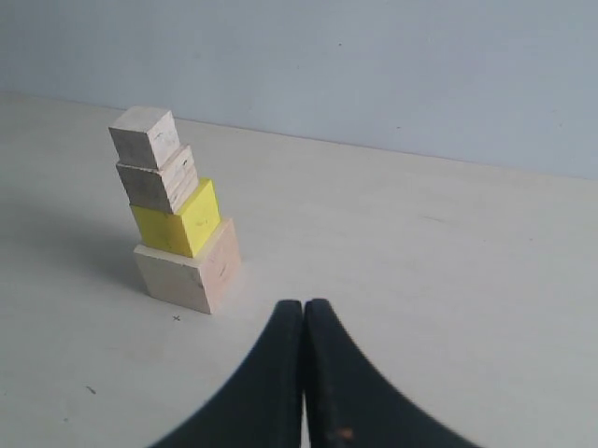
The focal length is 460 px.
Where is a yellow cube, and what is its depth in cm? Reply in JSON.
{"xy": [181, 232], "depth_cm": 45.6}
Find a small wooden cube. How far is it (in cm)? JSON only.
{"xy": [163, 190], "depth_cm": 42.1}
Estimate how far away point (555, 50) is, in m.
0.55
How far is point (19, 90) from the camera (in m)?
0.95
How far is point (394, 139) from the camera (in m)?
0.71
